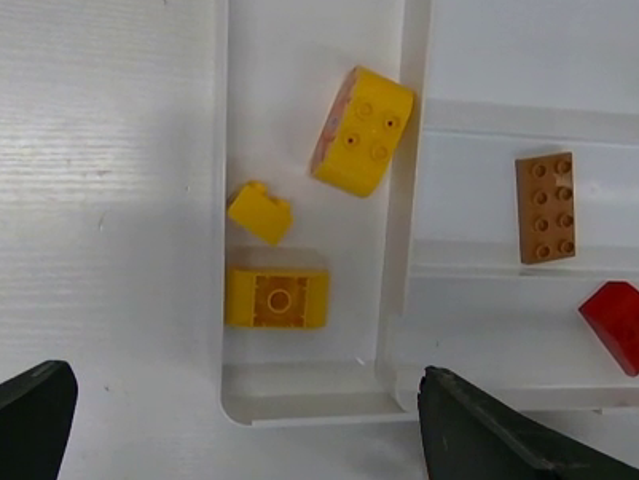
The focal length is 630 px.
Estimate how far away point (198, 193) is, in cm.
35.3
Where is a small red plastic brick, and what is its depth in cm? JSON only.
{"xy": [620, 313], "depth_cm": 38.8}
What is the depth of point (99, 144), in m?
0.339
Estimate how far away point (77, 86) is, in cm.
33.0
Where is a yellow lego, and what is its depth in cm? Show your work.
Pixel: (372, 109)
Opposite edges: (337, 187), (386, 78)
Span in the image = sqrt((386 - 337)^2 + (187 - 78)^2) = 120 px
True span ≈ 6.1 cm
Distance from the camera = focal length * true span / span in the image = 630 * 6.1 / 120 = 32.0 cm
